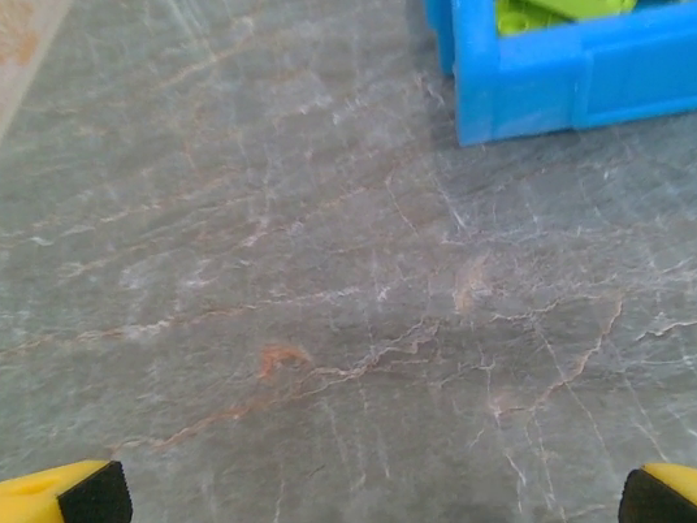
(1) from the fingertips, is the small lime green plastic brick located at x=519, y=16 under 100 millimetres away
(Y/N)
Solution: N
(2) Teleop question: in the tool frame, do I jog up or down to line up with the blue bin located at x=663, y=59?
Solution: up
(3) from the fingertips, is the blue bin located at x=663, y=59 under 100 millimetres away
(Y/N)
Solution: N
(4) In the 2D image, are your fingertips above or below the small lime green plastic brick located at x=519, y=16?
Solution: below
